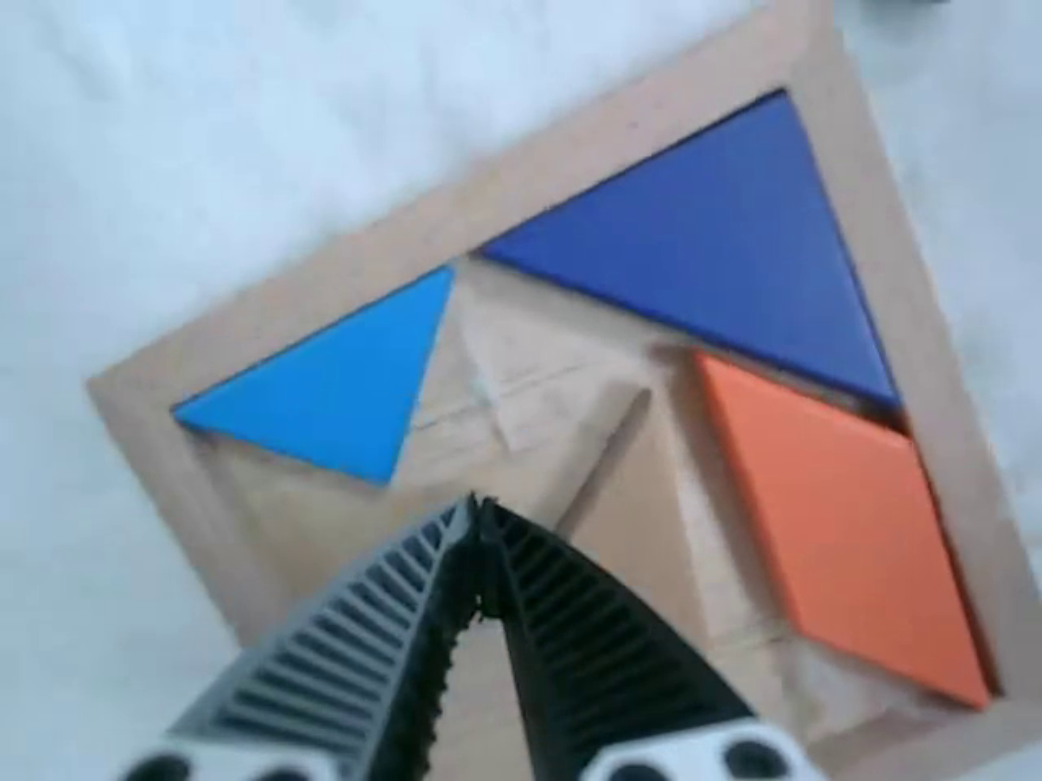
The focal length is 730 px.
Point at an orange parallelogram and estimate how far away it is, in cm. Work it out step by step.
Position in the image: (847, 524)
Edge pixels: (766, 556), (932, 498)
Span in the image = sqrt((932 - 766)^2 + (556 - 498)^2) = 176 px
Actual span ≈ 2.6 cm
Distance = focal length * actual span / span in the image = 730 * 2.6 / 176 = 10.8 cm
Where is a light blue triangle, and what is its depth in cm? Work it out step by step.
Position in the image: (334, 392)
Edge pixels: (310, 335), (387, 481)
Span in the image = sqrt((387 - 310)^2 + (481 - 335)^2) = 165 px
Actual span ≈ 2.5 cm
Distance = focal length * actual span / span in the image = 730 * 2.5 / 165 = 11.1 cm
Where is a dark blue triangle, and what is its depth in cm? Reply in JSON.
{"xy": [704, 262], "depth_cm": 10.8}
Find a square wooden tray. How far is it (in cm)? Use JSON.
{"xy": [538, 168], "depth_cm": 10.6}
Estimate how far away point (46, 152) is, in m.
0.114
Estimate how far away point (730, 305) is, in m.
0.109
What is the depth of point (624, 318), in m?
0.116
